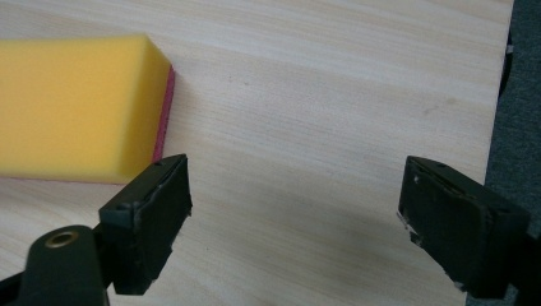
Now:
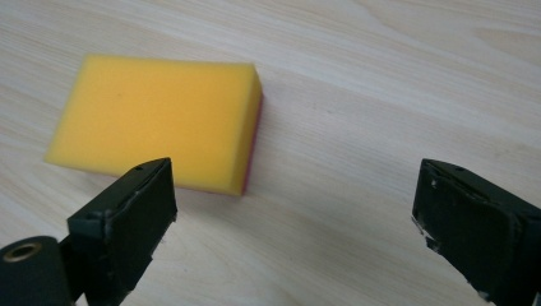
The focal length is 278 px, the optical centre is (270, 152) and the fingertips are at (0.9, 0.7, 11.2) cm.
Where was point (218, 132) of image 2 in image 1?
[106, 112]
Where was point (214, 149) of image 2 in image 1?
[102, 132]
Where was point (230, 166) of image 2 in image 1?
[118, 149]
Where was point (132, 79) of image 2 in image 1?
[13, 64]
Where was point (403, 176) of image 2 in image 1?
[327, 146]
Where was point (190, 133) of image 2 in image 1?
[77, 117]
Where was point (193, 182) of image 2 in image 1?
[81, 172]
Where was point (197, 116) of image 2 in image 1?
[83, 98]
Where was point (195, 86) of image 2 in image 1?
[82, 64]
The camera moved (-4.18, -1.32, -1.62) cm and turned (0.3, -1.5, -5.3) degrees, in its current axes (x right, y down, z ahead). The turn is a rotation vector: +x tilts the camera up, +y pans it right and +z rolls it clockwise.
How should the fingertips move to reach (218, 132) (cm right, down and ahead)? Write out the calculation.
Same point in image 1: (106, 112)
Lens distortion: small
Without the rotation = (106, 112) rotated by (-0.3, 1.5, 5.3) degrees = (120, 100)
Shift in x = 120 - 218 = -98 px
Pixels from centre = 120 - 270 = -150 px
Depth = (focal length * move right - pixels from centre * move ahead) / shift = (278 * (-4.18) - (-150) * (-1.62)) / (-98) = (-1162.04 - 243) / (-98) = -1405.04 / (-98) = 14.3 cm
Right of the camera = (x - centre x) * depth / focal length = (218 - 270) * 14.3 / 278 = -2.7 cm
Down from the camera = (y - centre y) * depth / focal length = (132 - 152) * 14.3 / 278 = -1.0 cm
Offset = (right, down, depth) - fingertips = (-2.7, -1.0, 14.3) - (0.9, 0.7, 11.2) = (-3.6, -1.7, 3.1) cm
Between the fingers? no
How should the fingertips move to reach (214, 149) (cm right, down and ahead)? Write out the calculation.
Same point in image 1: (102, 132)
Lens distortion: small
Without the rotation = (102, 132) rotated by (-0.3, 1.5, 5.3) degrees = (114, 119)
Shift in x = 114 - 214 = -100 px
Pixels from centre = 114 - 270 = -156 px
Depth = (focal length * move right - pixels from centre * move ahead) / shift = (278 * (-4.18) - (-156) * (-1.62)) / (-100) = (-1162.04 - 252.72) / (-100) = -1414.76 / (-100) = 14.1 cm
Right of the camera = (x - centre x) * depth / focal length = (214 - 270) * 14.1 / 278 = -2.8 cm
Down from the camera = (y - centre y) * depth / focal length = (149 - 152) * 14.1 / 278 = -0.2 cm
Offset = (right, down, depth) - fingertips = (-2.8, -0.2, 14.1) - (0.9, 0.7, 11.2) = (-3.7, -0.9, 2.9) cm
Between the fingers? no
